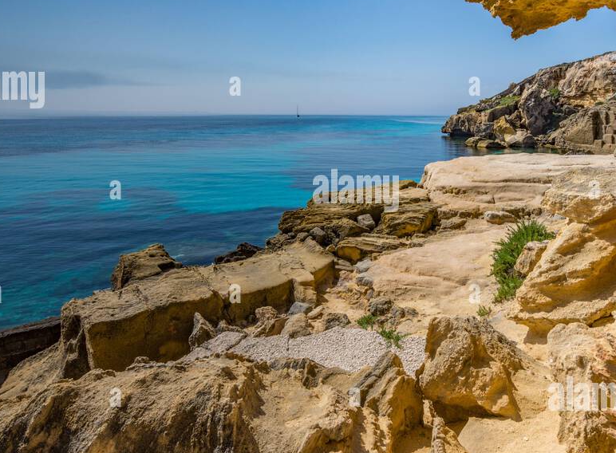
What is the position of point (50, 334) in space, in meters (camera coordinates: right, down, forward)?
(-5.81, 2.48, 11.63)

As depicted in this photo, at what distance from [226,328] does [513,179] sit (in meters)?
12.3

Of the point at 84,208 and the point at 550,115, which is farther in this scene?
the point at 550,115

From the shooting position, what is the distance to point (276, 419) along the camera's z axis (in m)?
3.34

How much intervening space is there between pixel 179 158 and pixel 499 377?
54837 millimetres

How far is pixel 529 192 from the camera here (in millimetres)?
15974

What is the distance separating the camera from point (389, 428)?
4.20 m

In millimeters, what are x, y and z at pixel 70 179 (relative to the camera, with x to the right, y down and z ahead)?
(-19179, -3820, 41543)

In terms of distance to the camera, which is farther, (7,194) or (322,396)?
(7,194)

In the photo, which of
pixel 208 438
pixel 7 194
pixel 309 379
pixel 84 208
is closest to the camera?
pixel 208 438

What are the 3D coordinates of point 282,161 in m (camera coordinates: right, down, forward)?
(-2.51, -6.93, 51.66)

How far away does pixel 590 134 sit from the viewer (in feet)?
114

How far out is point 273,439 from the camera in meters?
3.13

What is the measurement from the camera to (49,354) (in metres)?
10.7

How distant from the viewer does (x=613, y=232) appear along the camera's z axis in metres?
5.58

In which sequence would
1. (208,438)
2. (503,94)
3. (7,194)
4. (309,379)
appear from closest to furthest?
(208,438) < (309,379) < (7,194) < (503,94)

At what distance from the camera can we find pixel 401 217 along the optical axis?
50.3 feet

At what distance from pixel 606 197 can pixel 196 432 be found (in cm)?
526

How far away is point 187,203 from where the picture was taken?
30.3 meters

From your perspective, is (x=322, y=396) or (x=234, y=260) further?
(x=234, y=260)

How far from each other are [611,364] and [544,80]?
195 ft

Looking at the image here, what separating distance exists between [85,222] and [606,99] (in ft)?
141

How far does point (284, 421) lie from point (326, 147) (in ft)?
216
